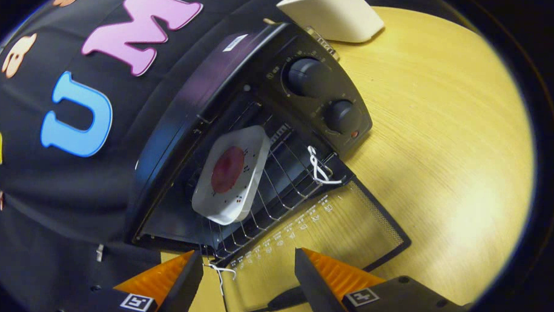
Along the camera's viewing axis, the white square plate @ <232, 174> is 274 millimetres out.
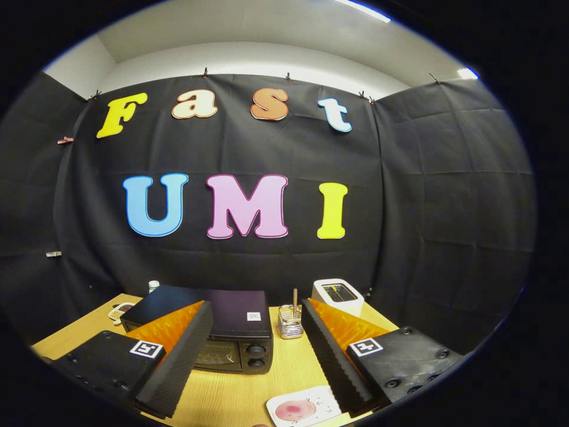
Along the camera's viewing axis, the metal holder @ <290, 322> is 530 millimetres out.
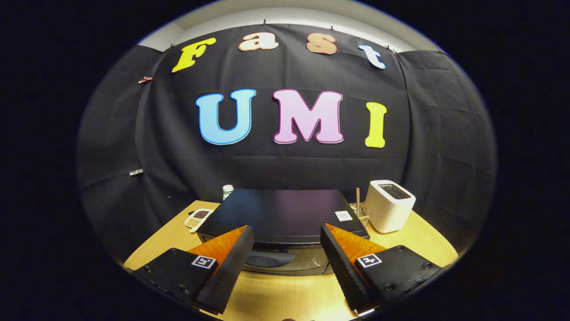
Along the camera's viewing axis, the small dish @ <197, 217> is 490 millimetres out.
